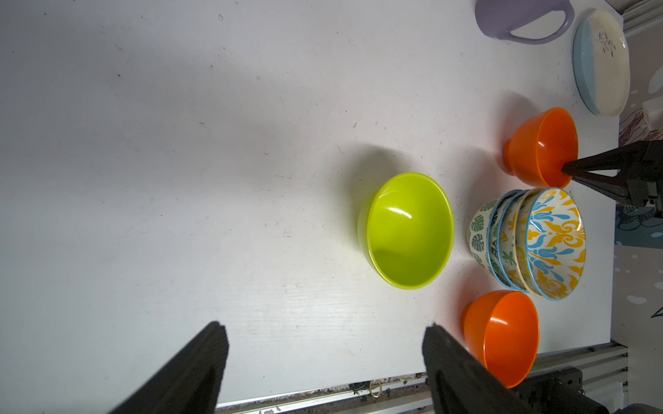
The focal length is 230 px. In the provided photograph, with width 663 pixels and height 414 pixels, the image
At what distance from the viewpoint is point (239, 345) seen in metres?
0.228

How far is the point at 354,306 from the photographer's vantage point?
0.275 metres

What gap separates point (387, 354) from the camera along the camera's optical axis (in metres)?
0.290

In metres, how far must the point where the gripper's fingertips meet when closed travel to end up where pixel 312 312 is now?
0.173

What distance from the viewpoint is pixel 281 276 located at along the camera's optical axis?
0.800 ft

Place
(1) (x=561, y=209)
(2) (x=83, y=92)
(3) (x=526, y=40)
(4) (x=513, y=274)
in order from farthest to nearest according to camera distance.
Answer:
(3) (x=526, y=40), (1) (x=561, y=209), (4) (x=513, y=274), (2) (x=83, y=92)

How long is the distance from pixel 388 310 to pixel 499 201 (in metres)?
0.190

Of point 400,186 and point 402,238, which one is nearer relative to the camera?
point 400,186

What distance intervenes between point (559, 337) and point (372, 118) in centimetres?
52.2

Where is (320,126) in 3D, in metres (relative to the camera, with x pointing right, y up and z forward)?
(-0.008, 0.080, 0.262)

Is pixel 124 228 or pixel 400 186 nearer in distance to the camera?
pixel 124 228

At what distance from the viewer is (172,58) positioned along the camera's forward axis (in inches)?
8.30

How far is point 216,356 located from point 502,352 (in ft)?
1.304

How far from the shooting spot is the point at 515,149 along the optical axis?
0.351 m

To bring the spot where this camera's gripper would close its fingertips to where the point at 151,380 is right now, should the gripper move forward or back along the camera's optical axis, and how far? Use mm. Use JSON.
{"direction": "back", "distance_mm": 29}

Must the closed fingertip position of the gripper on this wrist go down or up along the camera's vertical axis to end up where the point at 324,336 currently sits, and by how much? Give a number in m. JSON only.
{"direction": "down", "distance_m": 0.091}

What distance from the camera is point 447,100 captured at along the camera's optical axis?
1.095 ft

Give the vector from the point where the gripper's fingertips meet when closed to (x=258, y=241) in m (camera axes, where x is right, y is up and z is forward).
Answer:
(-0.070, 0.013, 0.141)

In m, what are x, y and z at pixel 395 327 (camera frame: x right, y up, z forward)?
(0.087, -0.150, 0.295)

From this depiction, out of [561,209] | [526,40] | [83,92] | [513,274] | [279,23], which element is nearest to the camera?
[83,92]

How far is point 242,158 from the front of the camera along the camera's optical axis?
23.2cm

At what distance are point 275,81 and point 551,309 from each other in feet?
1.909

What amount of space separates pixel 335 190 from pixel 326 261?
0.251ft

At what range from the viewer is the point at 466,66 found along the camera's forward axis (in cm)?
34.9

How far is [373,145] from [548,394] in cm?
49.4

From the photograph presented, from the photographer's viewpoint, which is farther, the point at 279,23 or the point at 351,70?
the point at 351,70

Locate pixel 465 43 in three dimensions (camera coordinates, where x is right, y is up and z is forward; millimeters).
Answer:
(208, 224, 349)
